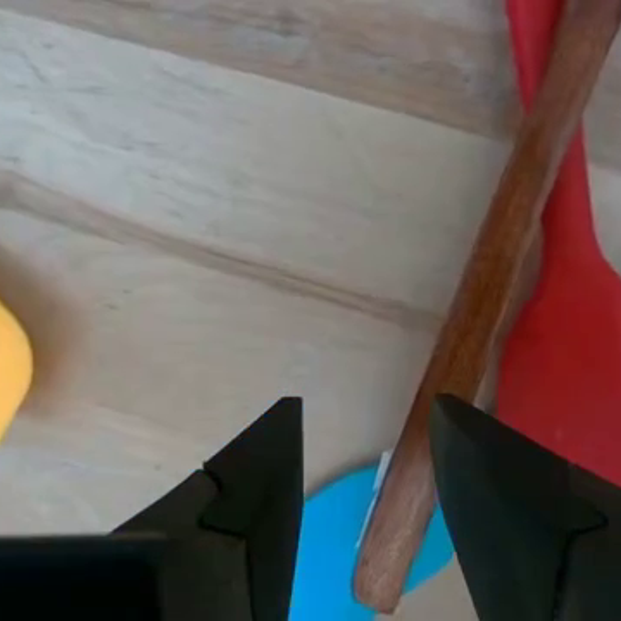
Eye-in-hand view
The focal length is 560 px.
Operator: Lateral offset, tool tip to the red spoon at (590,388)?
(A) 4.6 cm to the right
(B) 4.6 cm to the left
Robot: A
